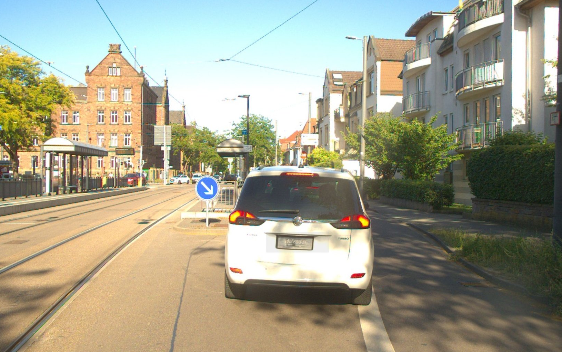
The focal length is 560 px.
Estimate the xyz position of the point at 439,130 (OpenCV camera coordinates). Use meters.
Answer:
(8.47, -2.30, 29.83)

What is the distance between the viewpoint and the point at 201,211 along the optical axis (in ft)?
58.8

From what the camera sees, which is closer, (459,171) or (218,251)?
(218,251)

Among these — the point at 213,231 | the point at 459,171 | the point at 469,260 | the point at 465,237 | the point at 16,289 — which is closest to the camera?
the point at 16,289

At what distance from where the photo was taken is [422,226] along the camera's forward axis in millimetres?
17176

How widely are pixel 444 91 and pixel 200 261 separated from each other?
28.1 meters

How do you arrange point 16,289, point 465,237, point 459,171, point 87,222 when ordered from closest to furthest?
point 16,289 < point 465,237 < point 87,222 < point 459,171

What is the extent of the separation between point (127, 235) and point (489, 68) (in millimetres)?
19549

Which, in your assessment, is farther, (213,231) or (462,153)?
(462,153)

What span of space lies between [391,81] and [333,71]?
20187mm

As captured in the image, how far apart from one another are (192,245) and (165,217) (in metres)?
8.36

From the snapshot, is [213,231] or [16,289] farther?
[213,231]

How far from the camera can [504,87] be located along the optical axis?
2581 centimetres

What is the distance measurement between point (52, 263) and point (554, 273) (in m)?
8.04

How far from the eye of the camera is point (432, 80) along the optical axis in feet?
115

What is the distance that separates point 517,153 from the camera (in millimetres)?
16332

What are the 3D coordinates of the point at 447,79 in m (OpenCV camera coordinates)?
(10.16, -5.58, 34.01)

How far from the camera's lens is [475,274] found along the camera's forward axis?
31.3 ft

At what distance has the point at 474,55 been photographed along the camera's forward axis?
1146 inches

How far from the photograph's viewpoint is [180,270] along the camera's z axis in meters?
8.93

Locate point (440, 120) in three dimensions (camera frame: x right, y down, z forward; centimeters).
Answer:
(988, -331, 3468)

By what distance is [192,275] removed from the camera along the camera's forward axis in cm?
851

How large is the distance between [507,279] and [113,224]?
1205 cm
